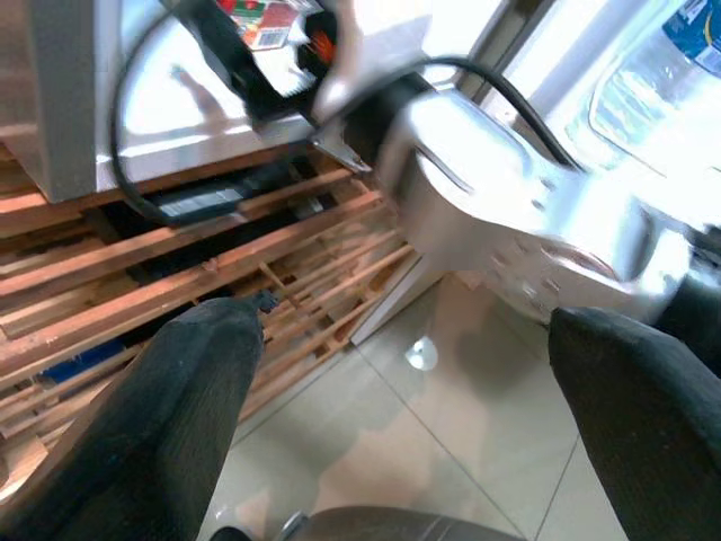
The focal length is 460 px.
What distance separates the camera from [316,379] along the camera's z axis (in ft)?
2.884

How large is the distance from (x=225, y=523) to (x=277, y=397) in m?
0.214

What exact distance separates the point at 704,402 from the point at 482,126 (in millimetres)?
144

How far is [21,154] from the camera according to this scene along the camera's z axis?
201 mm

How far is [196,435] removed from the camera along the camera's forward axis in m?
0.067

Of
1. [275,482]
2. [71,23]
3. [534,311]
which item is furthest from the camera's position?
[275,482]

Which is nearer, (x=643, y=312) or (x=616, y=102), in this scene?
(x=643, y=312)

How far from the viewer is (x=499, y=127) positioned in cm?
18.6

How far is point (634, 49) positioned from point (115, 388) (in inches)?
16.54

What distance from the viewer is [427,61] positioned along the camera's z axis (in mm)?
200

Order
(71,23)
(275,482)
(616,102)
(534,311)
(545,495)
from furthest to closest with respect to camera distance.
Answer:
(545,495)
(275,482)
(616,102)
(534,311)
(71,23)

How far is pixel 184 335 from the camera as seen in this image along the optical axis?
0.073 m

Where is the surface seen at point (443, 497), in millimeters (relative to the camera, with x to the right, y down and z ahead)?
(152, 437, 874)

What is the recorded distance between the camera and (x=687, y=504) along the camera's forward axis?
0.201ft

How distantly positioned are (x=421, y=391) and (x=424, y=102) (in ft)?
2.791

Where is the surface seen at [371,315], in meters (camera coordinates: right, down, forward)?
(0.013, 0.081, 0.834)

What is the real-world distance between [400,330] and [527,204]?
86.2cm

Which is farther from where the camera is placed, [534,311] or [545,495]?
[545,495]

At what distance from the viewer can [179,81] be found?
8.88 inches

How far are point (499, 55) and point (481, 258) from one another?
0.312m

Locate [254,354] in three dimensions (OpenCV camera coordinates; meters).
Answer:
(-0.023, 0.017, 0.094)

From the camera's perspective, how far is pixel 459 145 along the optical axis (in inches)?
7.10

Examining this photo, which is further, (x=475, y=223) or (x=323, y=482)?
(x=323, y=482)
